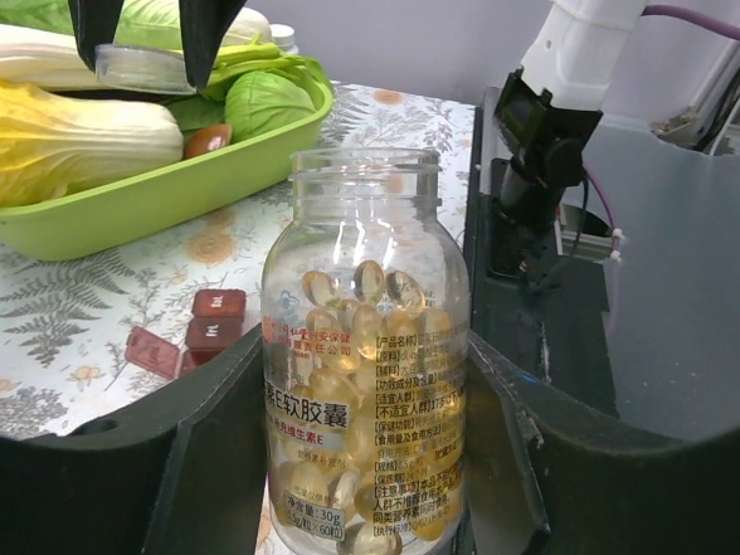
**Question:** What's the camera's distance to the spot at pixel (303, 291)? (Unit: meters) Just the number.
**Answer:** 0.103

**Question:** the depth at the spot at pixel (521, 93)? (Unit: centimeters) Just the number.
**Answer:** 42.9

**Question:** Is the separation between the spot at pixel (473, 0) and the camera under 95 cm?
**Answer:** yep

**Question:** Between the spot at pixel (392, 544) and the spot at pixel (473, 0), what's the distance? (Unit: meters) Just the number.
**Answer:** 0.700

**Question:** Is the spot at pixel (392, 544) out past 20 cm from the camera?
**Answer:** nope

